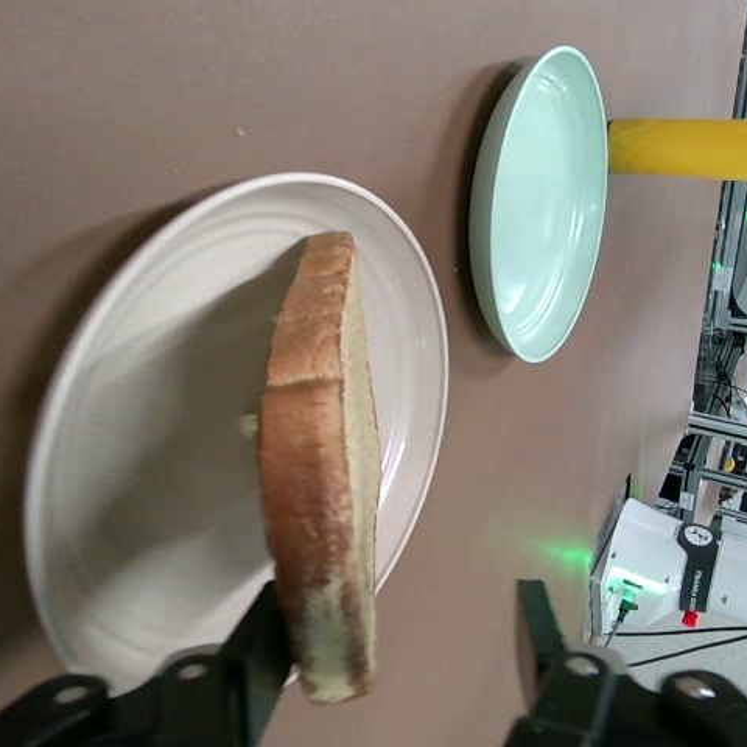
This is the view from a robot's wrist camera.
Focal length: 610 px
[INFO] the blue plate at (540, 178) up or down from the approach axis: up
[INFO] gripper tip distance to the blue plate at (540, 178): 34 centimeters
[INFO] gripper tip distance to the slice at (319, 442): 7 centimeters
